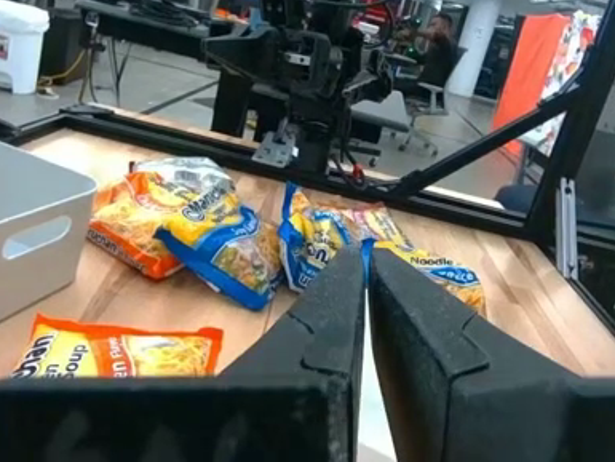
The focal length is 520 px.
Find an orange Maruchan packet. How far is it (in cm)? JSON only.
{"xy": [75, 349], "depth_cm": 28.9}
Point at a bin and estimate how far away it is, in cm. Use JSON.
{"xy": [15, 23], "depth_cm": 412.3}
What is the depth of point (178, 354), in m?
0.30
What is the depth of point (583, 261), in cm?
72.0
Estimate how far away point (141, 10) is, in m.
1.21
